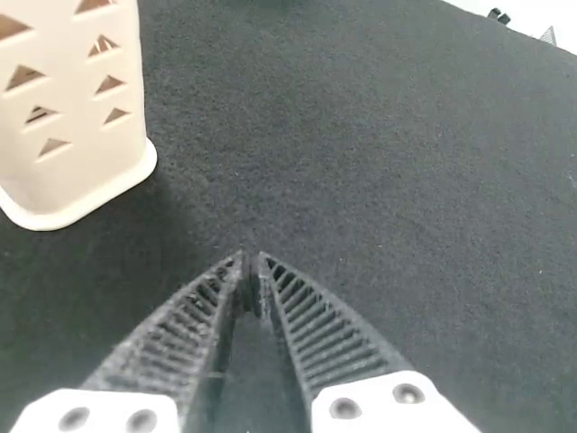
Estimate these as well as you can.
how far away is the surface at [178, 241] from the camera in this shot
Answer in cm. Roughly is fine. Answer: 19cm
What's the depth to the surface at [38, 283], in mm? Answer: 170mm
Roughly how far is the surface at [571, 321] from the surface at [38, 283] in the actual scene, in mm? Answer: 259mm
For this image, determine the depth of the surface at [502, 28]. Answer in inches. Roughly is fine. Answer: 15in
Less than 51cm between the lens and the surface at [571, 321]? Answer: yes
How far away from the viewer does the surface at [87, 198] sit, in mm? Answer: 189mm
